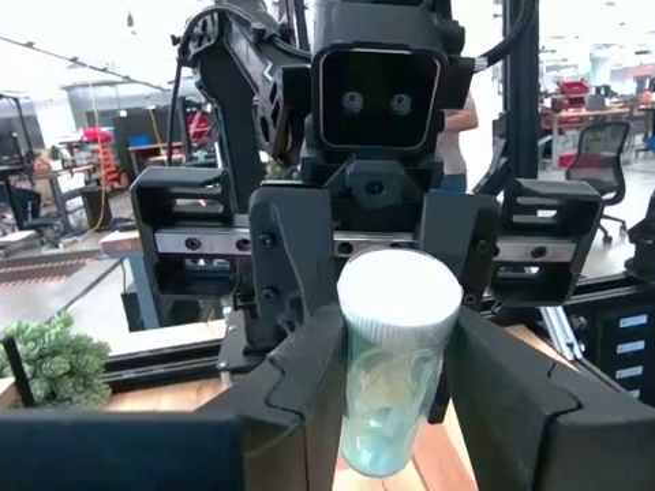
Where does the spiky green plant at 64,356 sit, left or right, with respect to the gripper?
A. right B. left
B
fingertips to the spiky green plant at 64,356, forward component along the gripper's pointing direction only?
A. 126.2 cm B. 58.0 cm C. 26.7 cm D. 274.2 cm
C
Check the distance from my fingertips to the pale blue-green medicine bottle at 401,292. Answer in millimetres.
16 mm
